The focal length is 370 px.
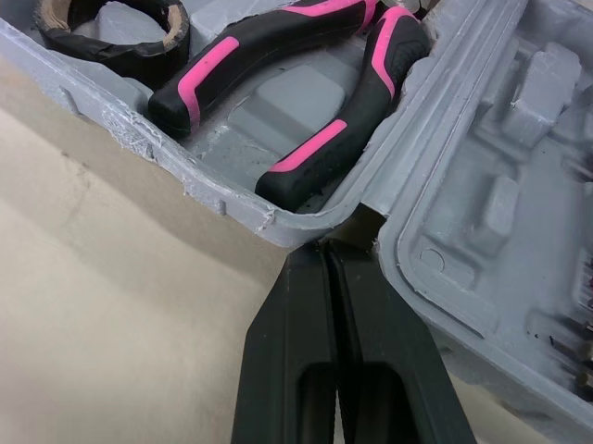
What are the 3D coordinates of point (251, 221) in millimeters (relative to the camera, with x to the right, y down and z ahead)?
(-11, 0, 89)

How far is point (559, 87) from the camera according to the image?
0.14 metres

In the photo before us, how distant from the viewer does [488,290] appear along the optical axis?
9.8 cm

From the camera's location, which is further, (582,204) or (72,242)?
(582,204)

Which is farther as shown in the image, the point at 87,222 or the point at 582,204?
the point at 582,204

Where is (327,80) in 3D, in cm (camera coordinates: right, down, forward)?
(1.1, -4.8, 12.1)

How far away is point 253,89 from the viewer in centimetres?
11.6

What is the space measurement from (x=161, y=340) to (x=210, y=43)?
85 millimetres

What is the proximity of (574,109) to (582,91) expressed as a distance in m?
0.02

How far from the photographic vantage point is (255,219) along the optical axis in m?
0.09

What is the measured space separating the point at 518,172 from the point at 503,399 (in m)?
0.07

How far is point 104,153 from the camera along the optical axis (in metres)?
0.11

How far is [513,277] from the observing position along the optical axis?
10.1 centimetres

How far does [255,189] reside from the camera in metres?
0.10

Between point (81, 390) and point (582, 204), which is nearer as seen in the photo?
point (81, 390)

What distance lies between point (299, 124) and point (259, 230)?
4.0cm

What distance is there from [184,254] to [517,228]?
99 millimetres

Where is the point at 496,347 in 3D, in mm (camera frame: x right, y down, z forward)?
(43, 27, 77)

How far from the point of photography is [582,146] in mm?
133

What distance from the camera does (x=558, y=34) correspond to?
0.567ft

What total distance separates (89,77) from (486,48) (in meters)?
0.14
